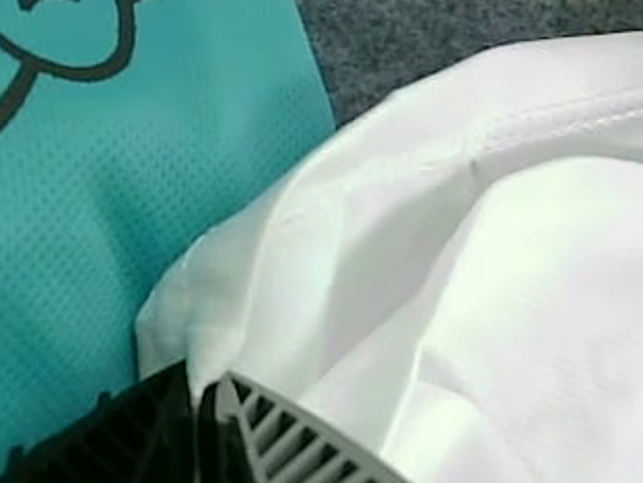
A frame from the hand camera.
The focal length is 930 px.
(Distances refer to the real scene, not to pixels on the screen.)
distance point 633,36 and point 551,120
About 2.5 cm, straight-line.

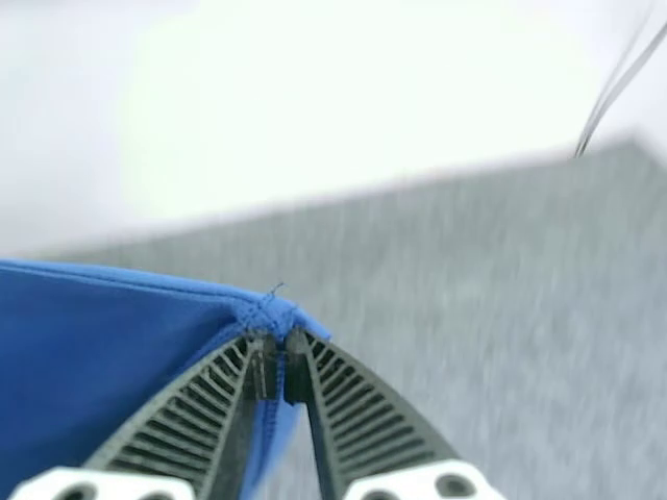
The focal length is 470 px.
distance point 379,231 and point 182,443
About 35.6 cm, straight-line.

